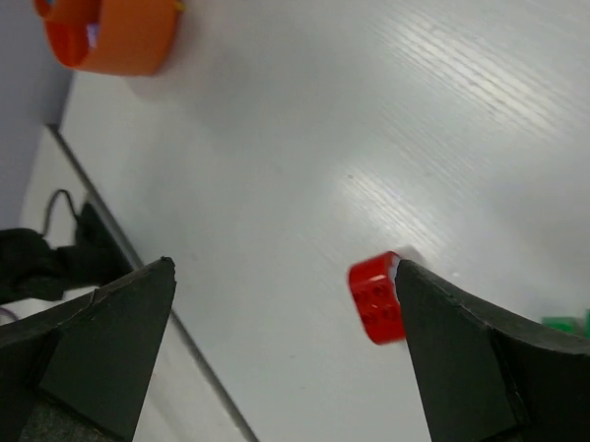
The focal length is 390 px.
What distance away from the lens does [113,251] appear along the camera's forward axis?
0.542 metres

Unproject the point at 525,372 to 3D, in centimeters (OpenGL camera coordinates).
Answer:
(3.8, -2.5, -6.3)

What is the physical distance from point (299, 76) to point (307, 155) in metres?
0.070

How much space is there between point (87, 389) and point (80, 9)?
1.381 feet

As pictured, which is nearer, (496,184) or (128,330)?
(128,330)

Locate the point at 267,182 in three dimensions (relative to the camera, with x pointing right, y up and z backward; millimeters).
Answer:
(-26, 37, -369)

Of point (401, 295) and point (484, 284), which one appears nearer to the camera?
point (401, 295)

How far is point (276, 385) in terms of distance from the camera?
38.1 cm

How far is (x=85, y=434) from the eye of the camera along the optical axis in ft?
0.291

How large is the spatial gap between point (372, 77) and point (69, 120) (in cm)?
54.2

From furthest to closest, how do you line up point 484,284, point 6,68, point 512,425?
1. point 6,68
2. point 484,284
3. point 512,425

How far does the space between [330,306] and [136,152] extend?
0.339 metres

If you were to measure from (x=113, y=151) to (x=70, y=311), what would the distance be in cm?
50.8

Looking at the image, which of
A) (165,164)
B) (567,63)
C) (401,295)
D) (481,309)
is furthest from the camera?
(165,164)

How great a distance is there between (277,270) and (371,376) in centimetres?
12.6

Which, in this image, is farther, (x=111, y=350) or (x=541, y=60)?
(x=541, y=60)

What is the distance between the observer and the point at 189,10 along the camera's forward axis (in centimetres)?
42.2

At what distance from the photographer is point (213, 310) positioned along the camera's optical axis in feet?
1.422

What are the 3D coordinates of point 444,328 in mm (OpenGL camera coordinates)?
(38, -27, -98)

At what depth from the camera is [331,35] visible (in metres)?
0.315

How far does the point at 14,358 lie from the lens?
6.7cm

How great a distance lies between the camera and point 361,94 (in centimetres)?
30.2

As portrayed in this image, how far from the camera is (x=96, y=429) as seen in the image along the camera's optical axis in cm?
9.3
